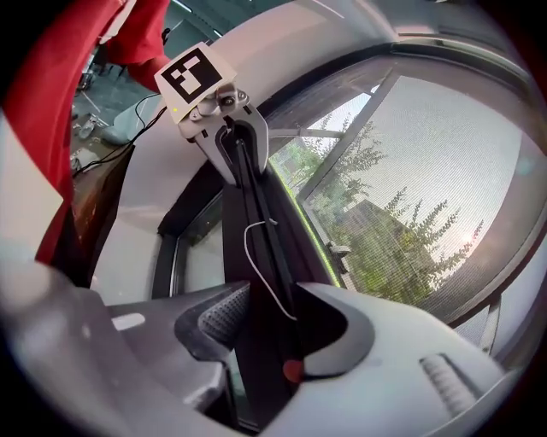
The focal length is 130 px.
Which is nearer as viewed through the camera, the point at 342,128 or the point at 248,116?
the point at 248,116

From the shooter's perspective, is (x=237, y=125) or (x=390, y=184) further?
(x=390, y=184)

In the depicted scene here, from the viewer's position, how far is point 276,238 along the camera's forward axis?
0.384 ft

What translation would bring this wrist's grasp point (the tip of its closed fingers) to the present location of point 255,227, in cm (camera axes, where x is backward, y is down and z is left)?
(-2.2, -4.6, 0.9)

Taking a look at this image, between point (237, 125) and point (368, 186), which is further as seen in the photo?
point (368, 186)

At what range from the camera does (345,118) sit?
0.378 m

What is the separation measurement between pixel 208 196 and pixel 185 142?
23.3cm

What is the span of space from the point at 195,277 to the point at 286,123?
78.3 cm

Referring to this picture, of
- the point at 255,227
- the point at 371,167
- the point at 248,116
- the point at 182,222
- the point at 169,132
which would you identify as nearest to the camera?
the point at 255,227

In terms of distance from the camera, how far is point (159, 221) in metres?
0.534

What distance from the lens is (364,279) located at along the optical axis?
335 mm

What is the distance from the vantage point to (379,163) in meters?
0.334

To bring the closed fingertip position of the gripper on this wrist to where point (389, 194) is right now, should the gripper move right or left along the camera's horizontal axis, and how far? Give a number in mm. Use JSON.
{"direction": "right", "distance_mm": 363}

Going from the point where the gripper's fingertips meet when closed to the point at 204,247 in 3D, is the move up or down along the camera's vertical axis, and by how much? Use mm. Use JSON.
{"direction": "down", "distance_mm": 102}

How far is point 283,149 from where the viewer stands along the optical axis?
1.445 ft

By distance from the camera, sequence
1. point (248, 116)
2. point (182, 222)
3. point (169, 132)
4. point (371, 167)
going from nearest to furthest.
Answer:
1. point (248, 116)
2. point (169, 132)
3. point (371, 167)
4. point (182, 222)

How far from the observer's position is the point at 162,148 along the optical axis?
32.5 centimetres

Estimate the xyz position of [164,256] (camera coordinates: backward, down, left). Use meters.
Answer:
(-0.560, 0.192, 0.570)

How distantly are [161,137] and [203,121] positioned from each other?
13.36 inches

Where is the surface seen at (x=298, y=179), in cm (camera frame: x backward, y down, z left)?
(-55.7, -18.1, -11.7)

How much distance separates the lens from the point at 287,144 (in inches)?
16.78

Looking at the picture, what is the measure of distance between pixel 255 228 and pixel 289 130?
0.406 meters

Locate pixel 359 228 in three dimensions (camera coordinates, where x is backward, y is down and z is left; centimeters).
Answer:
(-38.9, 2.7, -29.2)

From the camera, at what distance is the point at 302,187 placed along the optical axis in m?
0.592

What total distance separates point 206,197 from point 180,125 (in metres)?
0.420

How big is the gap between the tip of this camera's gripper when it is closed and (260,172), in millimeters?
151

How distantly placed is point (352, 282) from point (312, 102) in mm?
582
